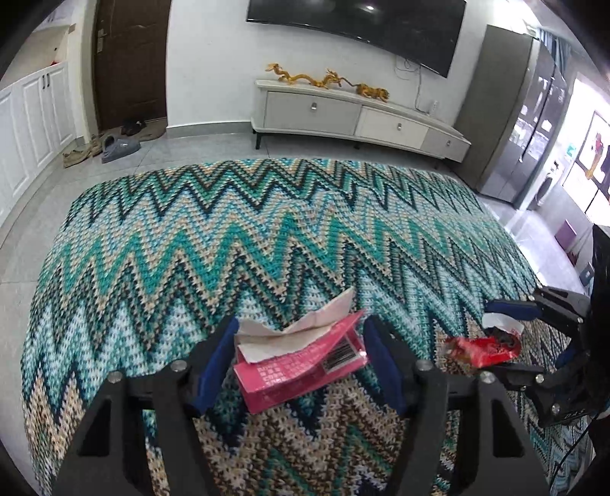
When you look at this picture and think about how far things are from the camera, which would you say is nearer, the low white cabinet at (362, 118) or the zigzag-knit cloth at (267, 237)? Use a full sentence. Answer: Of the low white cabinet at (362, 118) and the zigzag-knit cloth at (267, 237), the camera is closer to the zigzag-knit cloth.
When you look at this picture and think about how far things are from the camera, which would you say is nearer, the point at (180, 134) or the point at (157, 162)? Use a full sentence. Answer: Of the point at (180, 134) and the point at (157, 162), the camera is closer to the point at (157, 162).
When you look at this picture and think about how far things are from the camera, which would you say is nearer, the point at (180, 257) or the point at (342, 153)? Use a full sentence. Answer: Of the point at (180, 257) and the point at (342, 153), the camera is closer to the point at (180, 257).
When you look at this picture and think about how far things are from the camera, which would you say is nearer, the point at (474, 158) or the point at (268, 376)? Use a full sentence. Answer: Of the point at (474, 158) and the point at (268, 376), the camera is closer to the point at (268, 376).
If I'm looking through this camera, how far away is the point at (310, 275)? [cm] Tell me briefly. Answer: The point at (310, 275) sits 16.1cm from the camera.
